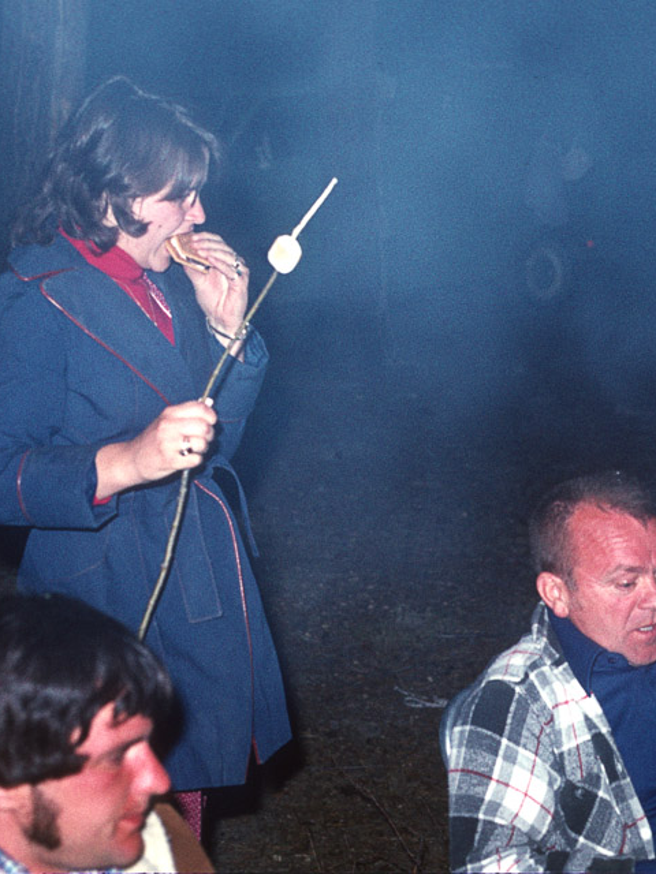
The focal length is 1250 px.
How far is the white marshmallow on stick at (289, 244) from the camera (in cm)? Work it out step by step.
Edges: (333, 177), (284, 274)
True size ≈ 22.4 cm
Size in pixels = √((333 − 284)² + (274 − 177)²) = 109 px
Distance from the camera = focal length × true size ÷ size in pixels = 1250 × 22.4 ÷ 109 = 256.9 cm
